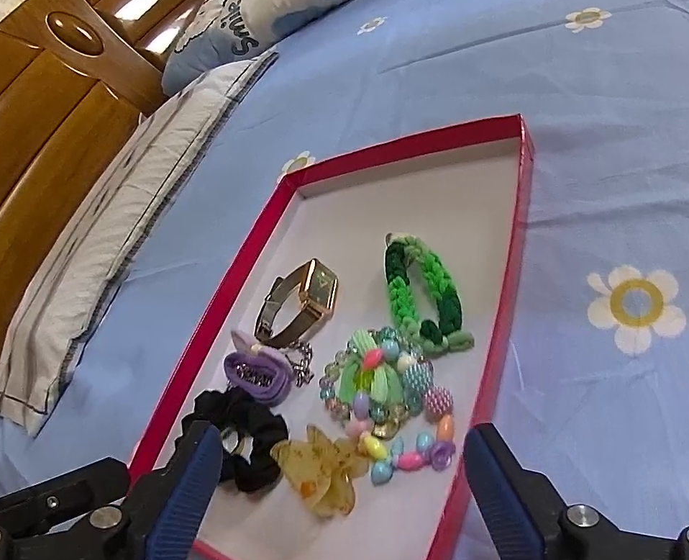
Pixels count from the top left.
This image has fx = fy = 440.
How much further away from here is the point at (384, 304) than the point at (581, 534) (metres)? Answer: about 0.190 m
From this vantage point, how far off is the point at (197, 346) (metres)? Answer: about 0.299 m
Quick one: depth of the point at (588, 15) (metres)? Answer: about 0.307 m
How distant is the point at (588, 15) from the point at (186, 70) (metres)? Answer: about 0.828 m
